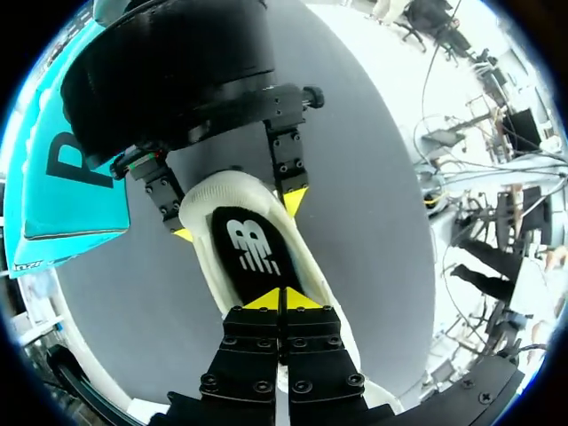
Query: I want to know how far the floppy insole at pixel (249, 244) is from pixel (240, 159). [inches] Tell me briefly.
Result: Between the floppy insole at pixel (249, 244) and pixel (240, 159), the distance is 3.8 inches.
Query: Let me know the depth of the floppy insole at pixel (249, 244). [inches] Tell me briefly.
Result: The floppy insole at pixel (249, 244) is at a depth of 6.2 inches.
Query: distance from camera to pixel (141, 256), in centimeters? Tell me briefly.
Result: In camera coordinates, pixel (141, 256) has a depth of 17.8 centimeters.
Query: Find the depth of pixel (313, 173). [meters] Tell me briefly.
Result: Seen from the camera, pixel (313, 173) lies at a depth of 0.205 meters.
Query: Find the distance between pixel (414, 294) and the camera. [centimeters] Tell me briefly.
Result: In this image, the depth of pixel (414, 294) is roughly 22.5 centimeters.
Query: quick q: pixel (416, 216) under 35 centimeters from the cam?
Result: yep
